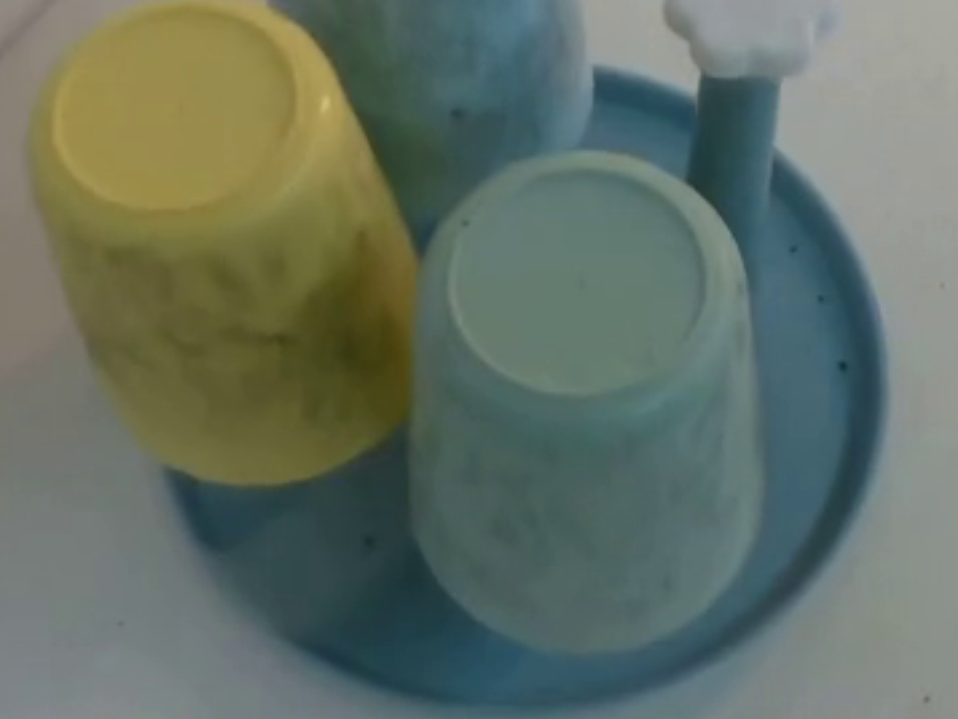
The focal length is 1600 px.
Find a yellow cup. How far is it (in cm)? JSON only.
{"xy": [234, 253], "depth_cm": 29.1}
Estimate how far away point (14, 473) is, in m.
0.424
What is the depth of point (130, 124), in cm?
29.2
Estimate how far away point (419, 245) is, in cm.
38.2
